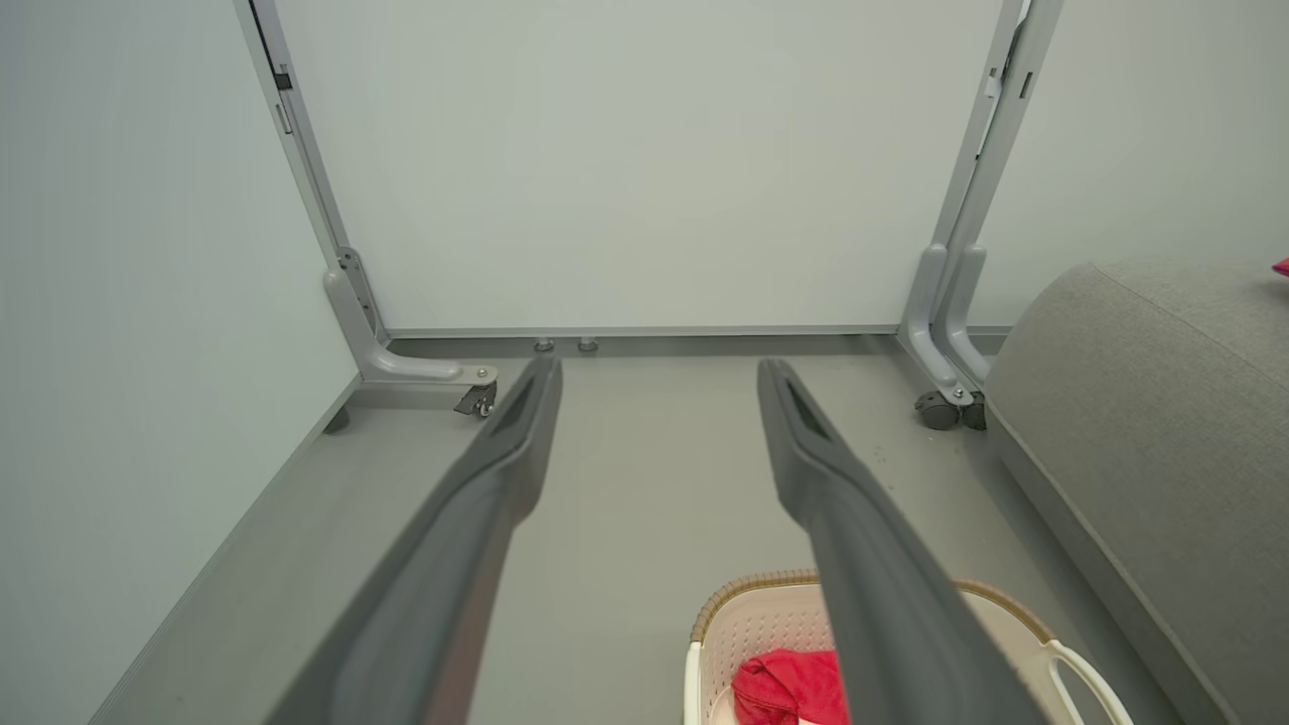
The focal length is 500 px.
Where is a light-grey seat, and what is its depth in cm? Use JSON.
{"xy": [1143, 454], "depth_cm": 44.2}
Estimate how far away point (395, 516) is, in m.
0.665
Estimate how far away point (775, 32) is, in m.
0.643
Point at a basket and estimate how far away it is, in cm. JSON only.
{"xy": [762, 615], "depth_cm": 45.2}
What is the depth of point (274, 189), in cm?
58.6
